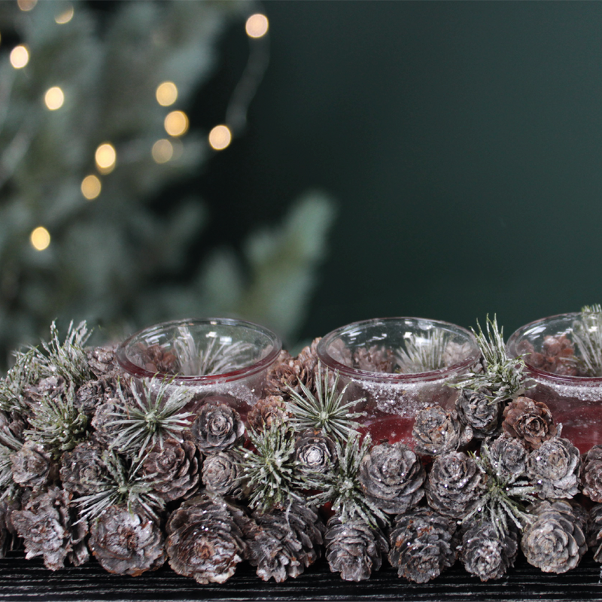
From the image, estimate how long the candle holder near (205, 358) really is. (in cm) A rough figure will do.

Approx. 7 centimetres.

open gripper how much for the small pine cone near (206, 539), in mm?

Approx. 34 millimetres.

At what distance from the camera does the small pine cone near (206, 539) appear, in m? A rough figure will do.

Approx. 0.39 metres.

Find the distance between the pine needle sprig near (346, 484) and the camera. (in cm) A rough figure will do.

Approx. 39 centimetres.

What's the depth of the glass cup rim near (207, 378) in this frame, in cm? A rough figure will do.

Approx. 41 centimetres.

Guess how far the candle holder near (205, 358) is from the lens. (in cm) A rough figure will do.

Approx. 46 centimetres.

